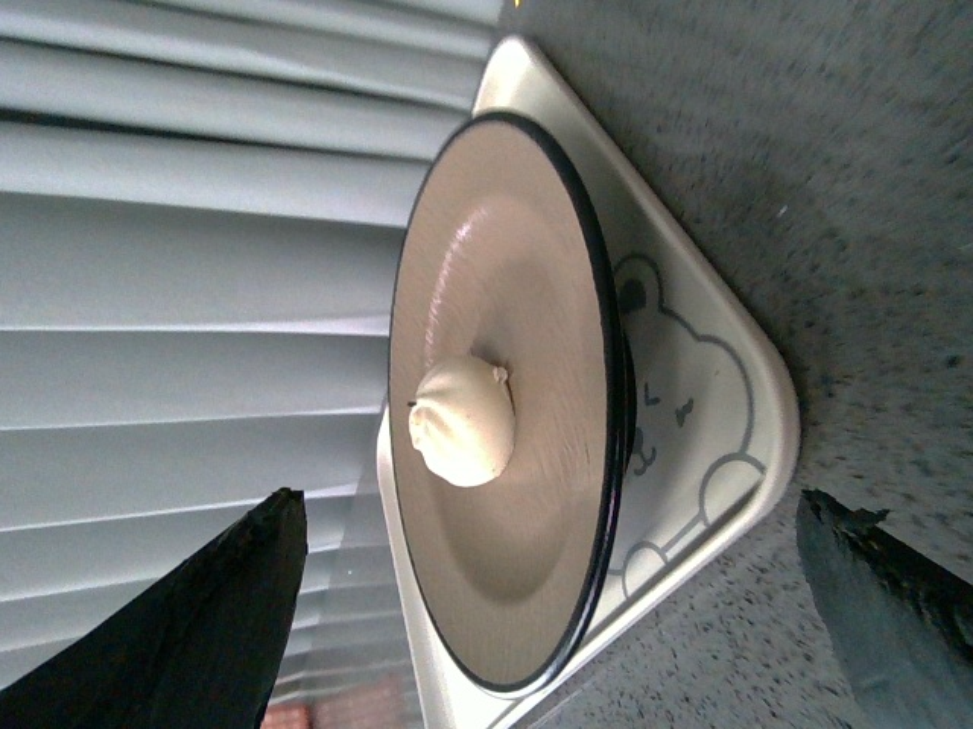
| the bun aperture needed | 4.4 centimetres |
